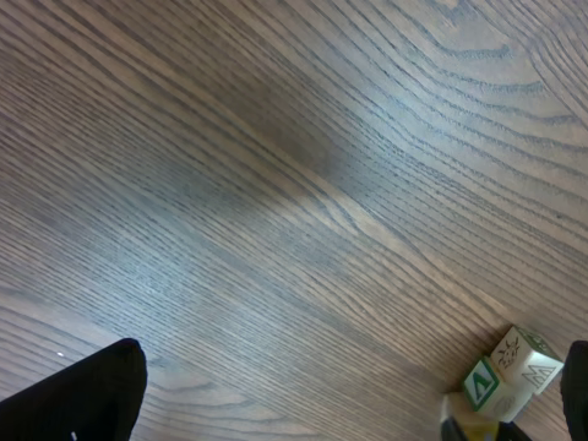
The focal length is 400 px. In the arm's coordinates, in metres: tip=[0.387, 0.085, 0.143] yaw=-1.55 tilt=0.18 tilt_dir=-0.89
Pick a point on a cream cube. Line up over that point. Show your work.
Cream cube: pixel (524, 359)
Going straight down, the gripper lands at: (311, 192)
Error right in the image ≈ 0.140 m
Error up in the image ≈ -0.113 m
Image right, in the arm's axes = (cos(yaw), sin(yaw)) = (cos(-1.55), sin(-1.55)) = (0.021, -1.000)
Image up, in the arm's axes = (-sin(yaw), cos(yaw)) = (1.000, 0.021)
Move = error right × image right + error up × image up = 0.140 × (0.021, -1.000) + (-0.113) × (1.000, 0.021) = (-0.110, -0.142) m
Target = tip + move = (0.387, 0.085) + (-0.110, -0.142) = (0.277, -0.057) m
Distance to move = √((-0.110)² + (-0.142)²) = 0.180 m
Lined up already (within 0.02 m)? 0.180 ≥ 0.02, so no
